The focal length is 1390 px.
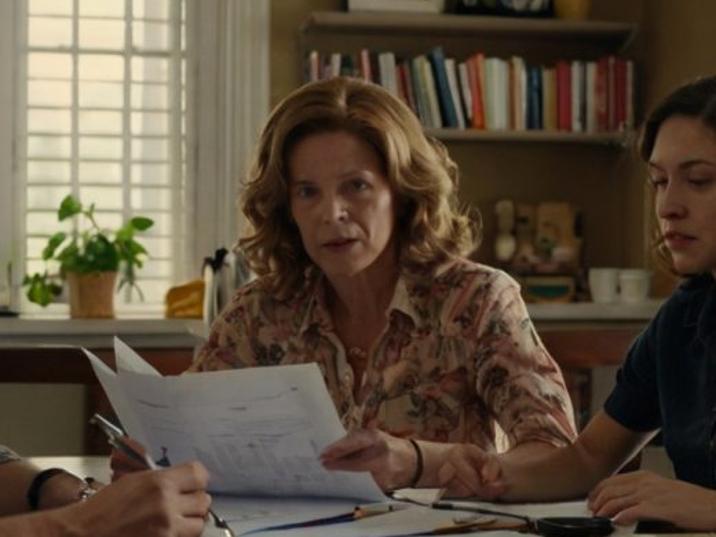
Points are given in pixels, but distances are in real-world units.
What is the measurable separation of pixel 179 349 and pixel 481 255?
113cm

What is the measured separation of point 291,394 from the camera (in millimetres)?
1400

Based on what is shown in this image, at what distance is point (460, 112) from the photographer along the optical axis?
4.39 meters

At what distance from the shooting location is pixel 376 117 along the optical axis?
6.89 ft

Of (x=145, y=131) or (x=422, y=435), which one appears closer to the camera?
(x=422, y=435)

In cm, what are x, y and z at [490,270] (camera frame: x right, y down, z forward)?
(20, 0, 215)

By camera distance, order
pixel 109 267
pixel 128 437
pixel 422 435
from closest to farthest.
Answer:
pixel 128 437, pixel 422 435, pixel 109 267

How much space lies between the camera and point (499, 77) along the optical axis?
4.42 m

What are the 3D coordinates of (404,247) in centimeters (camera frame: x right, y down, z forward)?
(7, -3, 213)

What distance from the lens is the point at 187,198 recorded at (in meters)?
4.46

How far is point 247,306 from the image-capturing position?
7.14 ft

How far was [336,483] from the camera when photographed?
1.49 m

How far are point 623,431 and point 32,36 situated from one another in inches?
119

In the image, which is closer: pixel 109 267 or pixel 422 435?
pixel 422 435

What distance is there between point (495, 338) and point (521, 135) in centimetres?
251

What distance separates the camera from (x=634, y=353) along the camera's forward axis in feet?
6.11

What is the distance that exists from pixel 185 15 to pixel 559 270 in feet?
4.84

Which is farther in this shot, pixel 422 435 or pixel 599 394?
pixel 599 394

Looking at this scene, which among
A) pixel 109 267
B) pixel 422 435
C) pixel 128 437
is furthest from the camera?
pixel 109 267

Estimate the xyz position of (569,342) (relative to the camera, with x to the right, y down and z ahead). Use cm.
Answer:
(37, 13, 247)

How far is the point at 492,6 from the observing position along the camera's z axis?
4386 mm

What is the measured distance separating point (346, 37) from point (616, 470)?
2.86 meters

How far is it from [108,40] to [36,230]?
652 millimetres
